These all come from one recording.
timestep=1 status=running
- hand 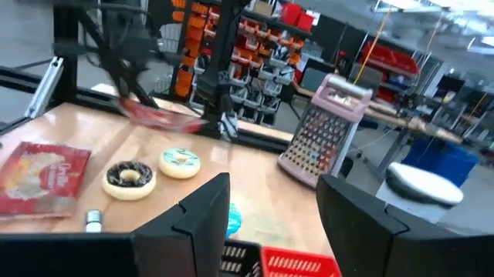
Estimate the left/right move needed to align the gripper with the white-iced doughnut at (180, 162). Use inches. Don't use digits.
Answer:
left by six inches
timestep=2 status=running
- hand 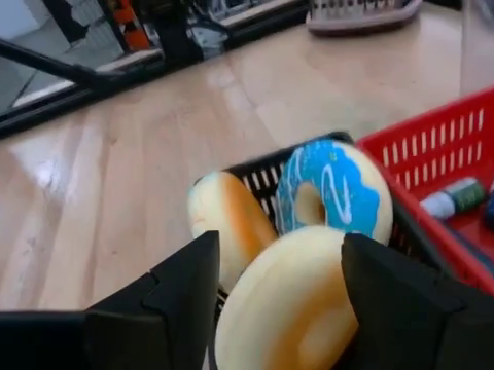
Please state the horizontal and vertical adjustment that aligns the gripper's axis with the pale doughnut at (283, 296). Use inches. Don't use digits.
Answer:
right by zero inches, then down by one inch
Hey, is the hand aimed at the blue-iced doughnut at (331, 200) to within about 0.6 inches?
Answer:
no
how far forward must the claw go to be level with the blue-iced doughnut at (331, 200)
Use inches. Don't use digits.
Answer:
three inches
